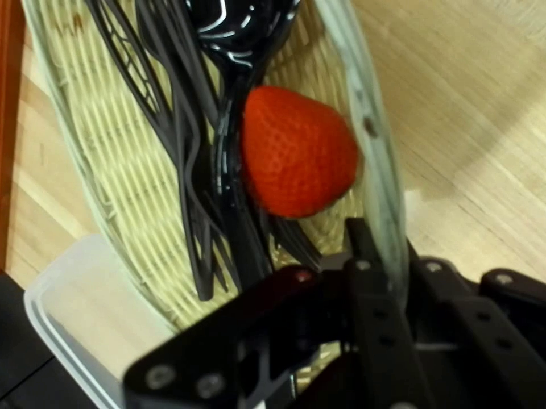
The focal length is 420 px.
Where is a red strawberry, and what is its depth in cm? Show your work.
Location: (301, 153)
Endpoints: (297, 218), (303, 95)
Size in pixels = √((303 - 297)² + (218 - 95)²) = 123 px
Physical size ≈ 4.8 cm
Depth = focal length · physical size / size in pixels = 420 · 4.8 / 123 = 16.4 cm
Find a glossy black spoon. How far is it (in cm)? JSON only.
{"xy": [227, 147], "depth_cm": 16.9}
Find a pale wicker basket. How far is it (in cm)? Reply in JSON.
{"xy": [113, 164], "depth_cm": 21.8}
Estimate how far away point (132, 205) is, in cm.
22.1
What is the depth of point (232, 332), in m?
0.094
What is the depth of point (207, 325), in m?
0.096
